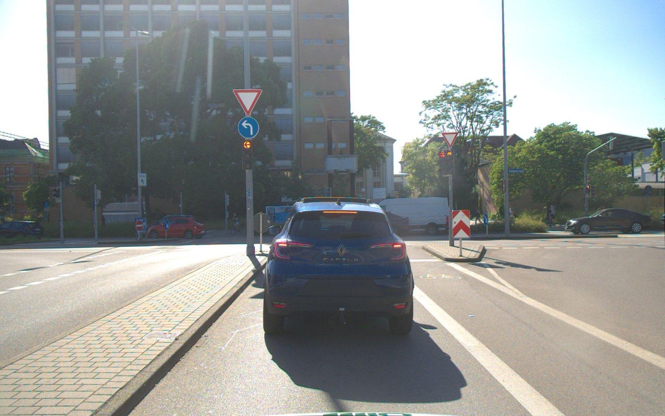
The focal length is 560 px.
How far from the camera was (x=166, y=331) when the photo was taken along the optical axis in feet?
20.5

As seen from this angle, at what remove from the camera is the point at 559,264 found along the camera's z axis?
1461 centimetres

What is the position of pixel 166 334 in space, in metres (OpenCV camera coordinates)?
(-1.87, 1.34, 6.08)

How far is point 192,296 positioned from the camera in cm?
875

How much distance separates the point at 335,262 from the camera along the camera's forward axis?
20.3 ft

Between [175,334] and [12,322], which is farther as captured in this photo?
[12,322]

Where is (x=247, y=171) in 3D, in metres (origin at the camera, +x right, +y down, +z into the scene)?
(-8.90, -3.07, 54.77)

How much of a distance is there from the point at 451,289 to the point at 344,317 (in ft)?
15.5

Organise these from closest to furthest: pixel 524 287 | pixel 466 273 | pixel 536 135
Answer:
pixel 524 287
pixel 466 273
pixel 536 135

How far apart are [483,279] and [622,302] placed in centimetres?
303

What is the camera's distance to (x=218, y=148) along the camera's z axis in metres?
54.0

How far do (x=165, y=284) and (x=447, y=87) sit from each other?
217 feet

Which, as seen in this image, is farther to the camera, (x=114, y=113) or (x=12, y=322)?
(x=114, y=113)

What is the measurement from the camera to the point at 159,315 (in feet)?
23.7

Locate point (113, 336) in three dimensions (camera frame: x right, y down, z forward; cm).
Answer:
(-246, 137, 611)

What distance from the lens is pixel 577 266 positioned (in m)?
14.0

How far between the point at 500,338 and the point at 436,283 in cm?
443

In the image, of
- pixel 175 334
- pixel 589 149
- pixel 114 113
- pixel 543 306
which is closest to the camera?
pixel 175 334

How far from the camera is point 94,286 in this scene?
11003mm

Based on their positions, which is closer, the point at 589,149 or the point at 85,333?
the point at 85,333

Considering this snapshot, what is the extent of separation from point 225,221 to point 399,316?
1924 inches

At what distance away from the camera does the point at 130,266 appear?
15236mm

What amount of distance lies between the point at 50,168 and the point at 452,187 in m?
62.7
